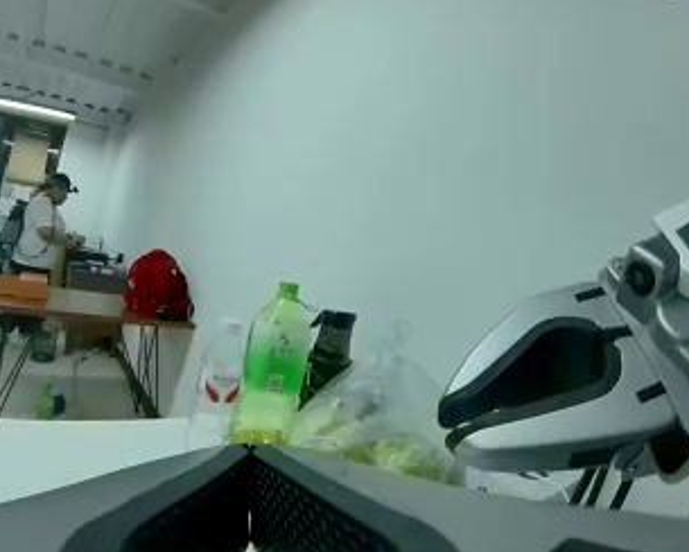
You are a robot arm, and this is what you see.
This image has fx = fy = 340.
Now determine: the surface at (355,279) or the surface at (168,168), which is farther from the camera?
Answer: the surface at (168,168)
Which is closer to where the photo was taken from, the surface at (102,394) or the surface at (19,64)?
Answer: the surface at (102,394)
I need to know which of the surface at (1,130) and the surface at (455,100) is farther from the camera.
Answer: the surface at (1,130)
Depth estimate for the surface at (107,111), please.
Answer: approximately 3.38 m
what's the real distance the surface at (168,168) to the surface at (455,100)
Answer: approximately 2.00 m
